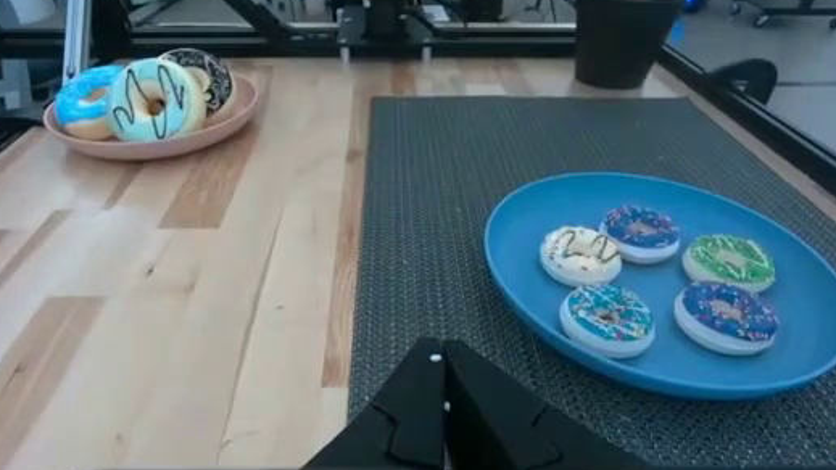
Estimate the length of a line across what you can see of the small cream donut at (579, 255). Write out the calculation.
Physical span ≈ 4.6 cm
Edges: (540, 255), (619, 255)
Span in pixels = 619 − 540 = 79 px
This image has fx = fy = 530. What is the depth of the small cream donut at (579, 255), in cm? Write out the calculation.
Depth = focal length × physical span ÷ span in pixels = 530 × 4.6 ÷ 79 = 30.9 cm
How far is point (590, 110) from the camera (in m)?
0.556
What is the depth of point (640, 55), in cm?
58.1
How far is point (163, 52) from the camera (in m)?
0.679
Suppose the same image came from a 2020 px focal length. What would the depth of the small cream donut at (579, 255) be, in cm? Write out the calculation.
Depth = focal length × physical span ÷ span in pixels = 2020 × 4.6 ÷ 79 = 117.6 cm
